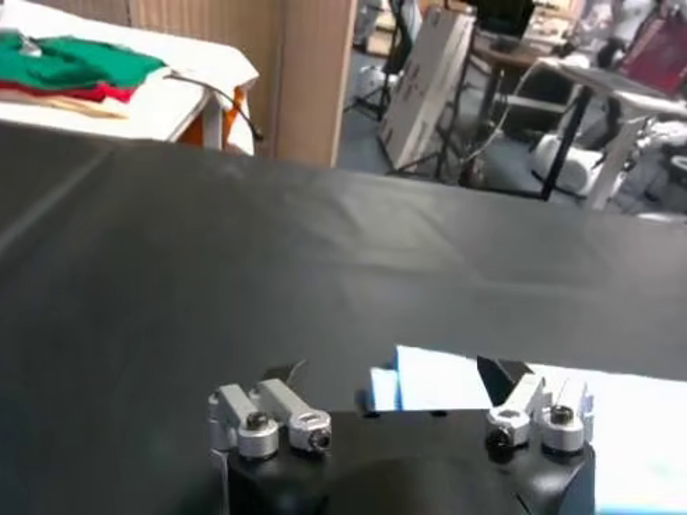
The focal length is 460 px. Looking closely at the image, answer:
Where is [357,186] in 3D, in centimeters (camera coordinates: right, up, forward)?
(1.6, 7.8, 51.2)

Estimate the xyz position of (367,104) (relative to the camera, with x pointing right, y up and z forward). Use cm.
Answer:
(19.4, 121.8, 365.8)

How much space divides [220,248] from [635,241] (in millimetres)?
460

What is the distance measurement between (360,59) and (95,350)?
5.08 meters

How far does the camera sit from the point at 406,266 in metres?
0.40

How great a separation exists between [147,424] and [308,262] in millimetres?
177

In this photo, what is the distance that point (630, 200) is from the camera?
9.683 feet

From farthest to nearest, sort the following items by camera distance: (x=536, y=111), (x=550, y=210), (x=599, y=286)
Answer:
(x=536, y=111) → (x=550, y=210) → (x=599, y=286)

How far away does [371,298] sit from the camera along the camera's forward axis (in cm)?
35.6

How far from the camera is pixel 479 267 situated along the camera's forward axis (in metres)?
0.41

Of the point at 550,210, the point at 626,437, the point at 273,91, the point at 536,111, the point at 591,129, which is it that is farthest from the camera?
the point at 536,111

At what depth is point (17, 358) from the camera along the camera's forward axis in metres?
0.27

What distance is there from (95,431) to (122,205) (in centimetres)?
22.9

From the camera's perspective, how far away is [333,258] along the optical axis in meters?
0.39

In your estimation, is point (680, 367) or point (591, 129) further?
point (591, 129)

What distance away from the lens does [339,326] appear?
0.33 m

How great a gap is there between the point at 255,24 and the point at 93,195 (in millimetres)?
1451

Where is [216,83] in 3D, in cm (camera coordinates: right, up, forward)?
(-22.1, 30.4, 81.9)

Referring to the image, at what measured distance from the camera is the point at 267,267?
0.37m

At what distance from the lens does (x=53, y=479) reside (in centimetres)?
21.7

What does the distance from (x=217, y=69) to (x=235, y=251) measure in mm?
642

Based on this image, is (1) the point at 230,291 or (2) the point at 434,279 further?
(2) the point at 434,279

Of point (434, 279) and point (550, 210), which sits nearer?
point (434, 279)
